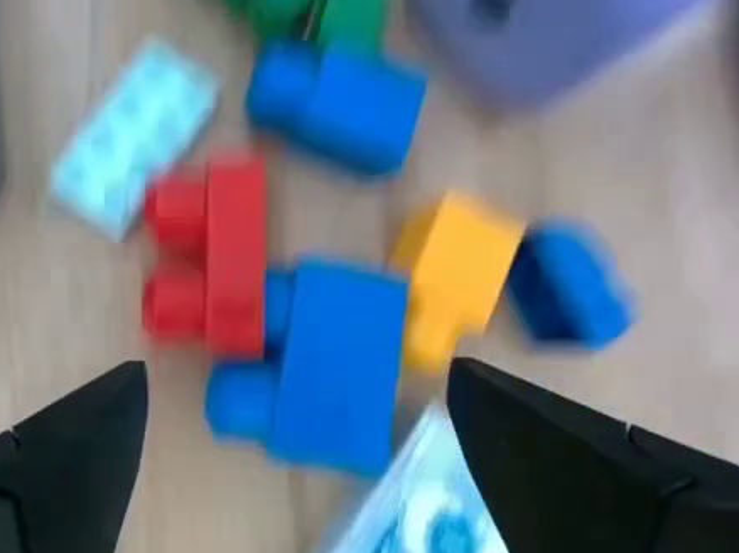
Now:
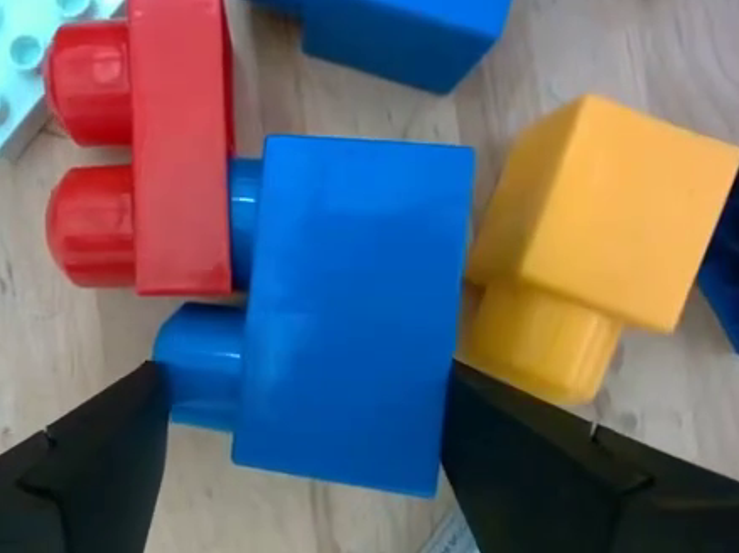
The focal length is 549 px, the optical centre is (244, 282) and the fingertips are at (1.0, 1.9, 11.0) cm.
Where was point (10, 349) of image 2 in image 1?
[79, 348]
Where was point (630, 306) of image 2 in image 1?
[465, 304]
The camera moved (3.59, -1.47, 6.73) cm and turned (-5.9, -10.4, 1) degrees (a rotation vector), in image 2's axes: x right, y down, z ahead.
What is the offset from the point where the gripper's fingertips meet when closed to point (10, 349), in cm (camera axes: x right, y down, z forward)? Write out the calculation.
Same point in image 1: (79, 348)
Lens distortion: small
Without the rotation = (79, 348) rotated by (5.9, 10.4, -1) degrees = (185, 292)
Parallax in x = 185 − 10 = 175 px
Pixels from centre = 185 − 244 = -59 px
Depth = (focal length × move right − pixels from centre × move ahead) / parallax = (549 × 3.59 − (-59) × 6.73) / 175 = (1970.91 − (-397.07)) / 175 = 2367.98 / 175 = 13.5 cm
Right of the camera = (x − centre x) × depth / focal length = (10 − 244) × 13.5 / 549 = -5.8 cm
Down from the camera = (y − centre y) × depth / focal length = (349 − 282) × 13.5 / 549 = 1.6 cm
From the fingertips = (right, down, depth) − fingertips = (-5.8, 1.6, 13.5) − (1.0, 1.9, 11.0) = (-6.8, -0.3, 2.5) cm
Between the fingers? no
